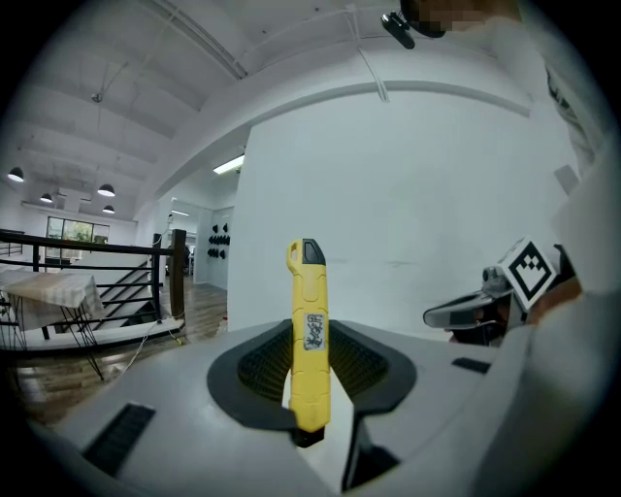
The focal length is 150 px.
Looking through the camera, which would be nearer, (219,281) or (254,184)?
(254,184)

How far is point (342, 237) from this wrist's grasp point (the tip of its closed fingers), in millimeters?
583

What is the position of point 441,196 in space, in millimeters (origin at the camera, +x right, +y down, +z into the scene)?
(583, -230, 506)

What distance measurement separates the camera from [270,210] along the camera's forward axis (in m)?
0.835

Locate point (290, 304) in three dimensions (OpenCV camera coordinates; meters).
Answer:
(-0.103, 0.296, 0.738)

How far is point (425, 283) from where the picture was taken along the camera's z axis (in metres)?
0.515

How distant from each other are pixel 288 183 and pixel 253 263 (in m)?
0.516

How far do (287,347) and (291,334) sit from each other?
10 mm

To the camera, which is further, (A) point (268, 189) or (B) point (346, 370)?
(A) point (268, 189)

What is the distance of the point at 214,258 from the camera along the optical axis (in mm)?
4136

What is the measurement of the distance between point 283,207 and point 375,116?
75.6cm

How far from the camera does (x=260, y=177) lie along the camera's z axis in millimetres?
891

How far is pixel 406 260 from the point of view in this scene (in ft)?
1.818

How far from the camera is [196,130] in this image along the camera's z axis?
1507mm

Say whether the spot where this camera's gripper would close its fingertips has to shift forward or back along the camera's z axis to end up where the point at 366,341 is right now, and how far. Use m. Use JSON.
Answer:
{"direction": "back", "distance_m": 0.040}

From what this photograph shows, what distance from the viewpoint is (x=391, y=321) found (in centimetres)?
55.1

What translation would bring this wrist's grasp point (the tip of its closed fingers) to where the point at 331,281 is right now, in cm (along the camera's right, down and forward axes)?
(9.0, 10.0, 55.8)

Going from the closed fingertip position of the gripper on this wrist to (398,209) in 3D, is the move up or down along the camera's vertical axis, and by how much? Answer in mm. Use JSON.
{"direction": "up", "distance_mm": 225}

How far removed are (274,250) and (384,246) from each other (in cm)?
56.2

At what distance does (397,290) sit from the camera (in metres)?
0.557

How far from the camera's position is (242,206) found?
931 millimetres

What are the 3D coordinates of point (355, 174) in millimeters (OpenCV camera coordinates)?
(223, -364, 661)

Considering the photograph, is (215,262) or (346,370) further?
(215,262)

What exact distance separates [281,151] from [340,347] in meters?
1.051

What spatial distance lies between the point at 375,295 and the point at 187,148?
2.839m

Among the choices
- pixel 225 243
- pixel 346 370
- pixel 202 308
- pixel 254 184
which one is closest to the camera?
pixel 346 370

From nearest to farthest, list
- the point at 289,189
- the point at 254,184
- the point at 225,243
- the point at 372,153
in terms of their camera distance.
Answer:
the point at 372,153
the point at 289,189
the point at 254,184
the point at 225,243
